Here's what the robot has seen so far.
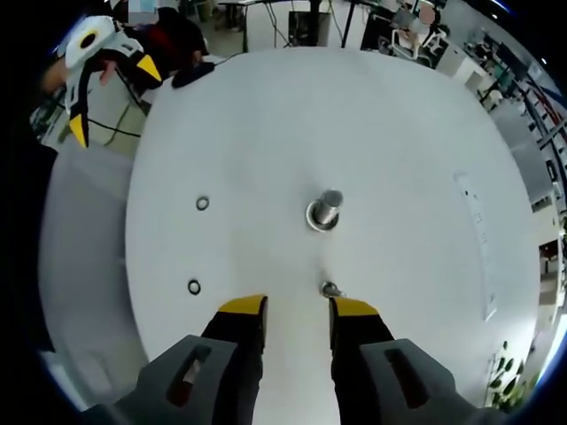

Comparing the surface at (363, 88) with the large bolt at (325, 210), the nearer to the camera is the large bolt at (325, 210).
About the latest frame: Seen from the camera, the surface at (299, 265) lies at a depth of 0.199 m.
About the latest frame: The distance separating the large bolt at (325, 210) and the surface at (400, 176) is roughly 0.155 m.
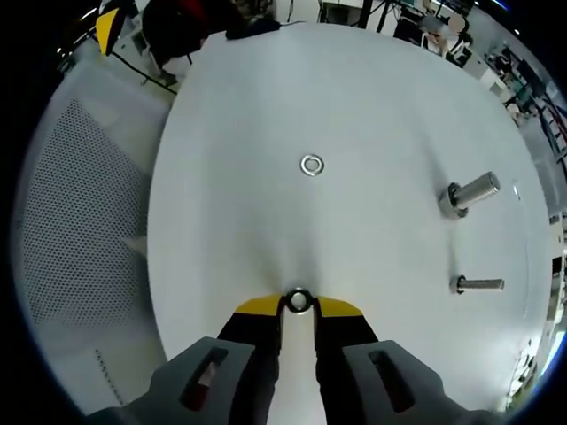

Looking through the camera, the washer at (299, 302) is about 0.119 m away.
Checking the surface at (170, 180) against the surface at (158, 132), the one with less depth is the surface at (170, 180).
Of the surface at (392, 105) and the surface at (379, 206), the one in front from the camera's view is the surface at (379, 206).
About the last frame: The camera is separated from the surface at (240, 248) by 0.129 m.
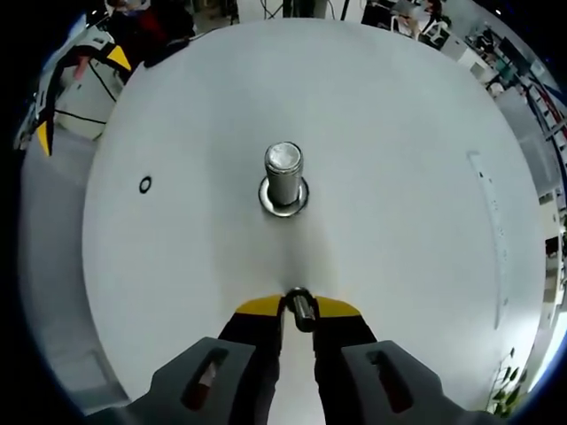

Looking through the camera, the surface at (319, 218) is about 0.145 m away.
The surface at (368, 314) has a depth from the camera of 0.128 m.
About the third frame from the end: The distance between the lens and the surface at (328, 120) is 0.258 m.
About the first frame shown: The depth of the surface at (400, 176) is 0.232 m.
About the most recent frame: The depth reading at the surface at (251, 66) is 0.192 m.
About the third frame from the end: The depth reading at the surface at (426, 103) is 0.292 m.
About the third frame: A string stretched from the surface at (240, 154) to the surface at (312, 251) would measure 0.104 m.
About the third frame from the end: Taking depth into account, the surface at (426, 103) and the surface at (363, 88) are 0.175 m apart.
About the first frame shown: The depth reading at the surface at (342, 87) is 0.287 m.
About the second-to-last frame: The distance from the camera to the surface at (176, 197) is 0.140 m.
